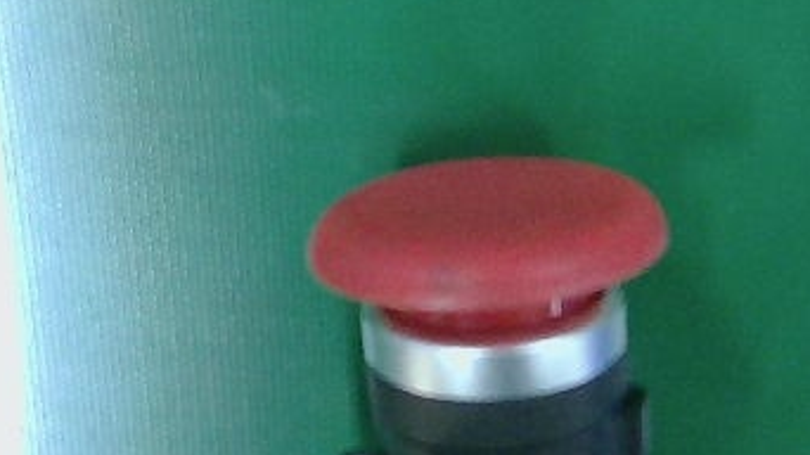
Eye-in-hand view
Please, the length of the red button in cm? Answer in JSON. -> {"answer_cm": 4.0}
